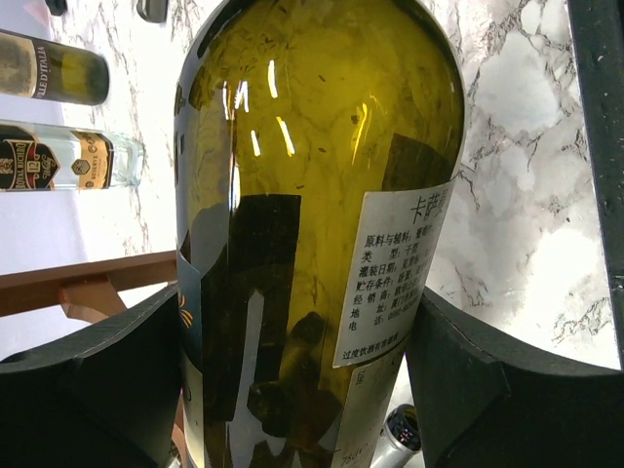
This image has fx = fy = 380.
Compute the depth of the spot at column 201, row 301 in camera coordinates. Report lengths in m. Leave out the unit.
0.091
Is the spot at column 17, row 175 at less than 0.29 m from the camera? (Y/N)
N
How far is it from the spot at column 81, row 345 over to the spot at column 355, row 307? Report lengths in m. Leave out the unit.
0.060
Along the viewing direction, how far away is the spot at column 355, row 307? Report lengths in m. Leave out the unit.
0.085
